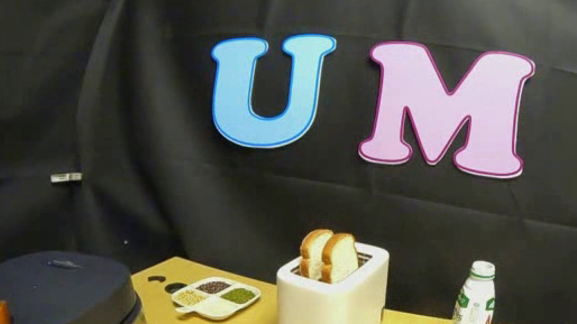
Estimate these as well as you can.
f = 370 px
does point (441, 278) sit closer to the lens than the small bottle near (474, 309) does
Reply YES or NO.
NO
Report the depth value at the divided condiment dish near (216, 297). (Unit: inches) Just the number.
26.4
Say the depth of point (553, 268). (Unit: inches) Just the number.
23.5
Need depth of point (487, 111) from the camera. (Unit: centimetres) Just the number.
66.8
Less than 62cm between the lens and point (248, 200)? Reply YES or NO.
NO
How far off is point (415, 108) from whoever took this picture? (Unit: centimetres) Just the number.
72.9
